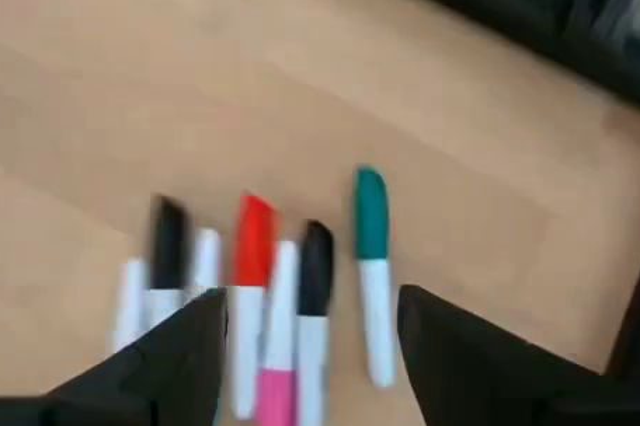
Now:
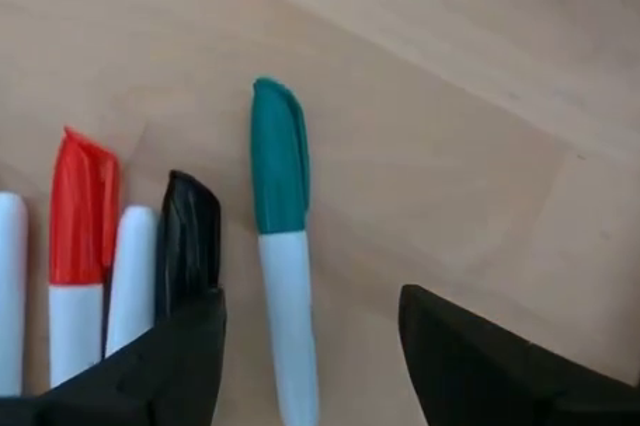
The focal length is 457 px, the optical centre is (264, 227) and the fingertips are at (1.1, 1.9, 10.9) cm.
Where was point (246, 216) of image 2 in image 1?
[349, 248]
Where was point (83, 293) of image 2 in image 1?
[253, 291]
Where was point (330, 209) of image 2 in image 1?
[403, 246]
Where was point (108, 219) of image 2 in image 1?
[270, 248]
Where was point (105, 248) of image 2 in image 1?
[268, 265]
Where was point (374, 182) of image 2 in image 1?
[432, 230]
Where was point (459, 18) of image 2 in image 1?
[481, 128]
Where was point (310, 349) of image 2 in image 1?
[390, 332]
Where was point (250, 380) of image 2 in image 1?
[350, 351]
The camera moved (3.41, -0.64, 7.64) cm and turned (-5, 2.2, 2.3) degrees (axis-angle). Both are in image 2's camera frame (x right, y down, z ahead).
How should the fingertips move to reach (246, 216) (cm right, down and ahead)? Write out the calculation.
Match in image 1: (349, 248)
Lens distortion: small
Corrected for the turn = (349, 248) rotated by (5, -2.2, -2.3) degrees = (331, 205)
Shift in x = 331 - 246 = 85 px
Pixels from centre = 331 - 264 = 67 px
Depth = (focal length * move right - pixels from centre * move ahead) / shift = (457 * 3.41 - 67 * 7.64) / 85 = (1558.37 - 511.88) / 85 = 1046.49 / 85 = 12.3 cm
Right of the camera = (x - centre x) * depth / focal length = (246 - 264) * 12.3 / 457 = -0.5 cm
Down from the camera = (y - centre y) * depth / focal length = (216 - 227) * 12.3 / 457 = -0.3 cm
Offset = (right, down, depth) - fingertips = (-0.5, -0.3, 12.3) - (1.1, 1.9, 10.9) = (-1.6, -2.2, 1.4) cm
Between the fingers? no
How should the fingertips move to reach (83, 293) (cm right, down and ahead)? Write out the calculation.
Match in image 1: (253, 291)
Lens distortion: small
Corrected for the turn = (253, 291) rotated by (5, -2.2, -2.3) degrees = (237, 252)
Shift in x = 237 - 83 = 154 px
Pixels from centre = 237 - 264 = -27 px
Depth = (focal length * move right - pixels from centre * move ahead) / shift = (457 * 3.41 - (-27) * 7.64) / 154 = (1558.37 - (-206.28)) / 154 = 1764.65 / 154 = 11.5 cm
Right of the camera = (x - centre x) * depth / focal length = (83 - 264) * 11.5 / 457 = -4.6 cm
Down from the camera = (y - centre y) * depth / focal length = (293 - 227) * 11.5 / 457 = 1.7 cm
Offset = (right, down, depth) - fingertips = (-4.6, 1.7, 11.5) - (1.1, 1.9, 10.9) = (-5.7, -0.2, 0.6) cm
Between the fingers? no
